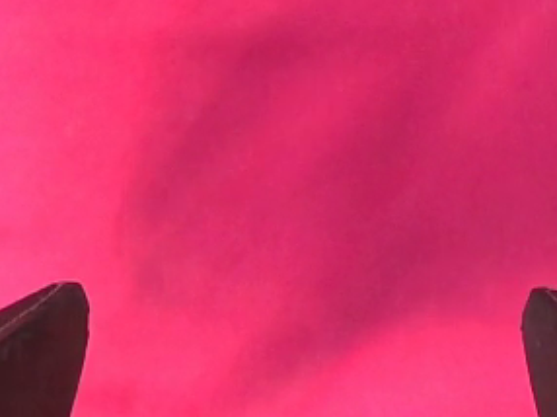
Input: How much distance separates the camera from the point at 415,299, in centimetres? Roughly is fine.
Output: Around 16 centimetres.
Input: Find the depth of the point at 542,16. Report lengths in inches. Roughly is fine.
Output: The depth is 5 inches.
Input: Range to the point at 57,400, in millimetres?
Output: Roughly 136 millimetres from the viewpoint.
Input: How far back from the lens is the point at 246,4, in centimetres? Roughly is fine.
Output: 14 centimetres or so.
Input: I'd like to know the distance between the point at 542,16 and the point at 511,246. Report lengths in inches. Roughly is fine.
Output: 2 inches or so.
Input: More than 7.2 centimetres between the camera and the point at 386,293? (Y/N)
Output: Y
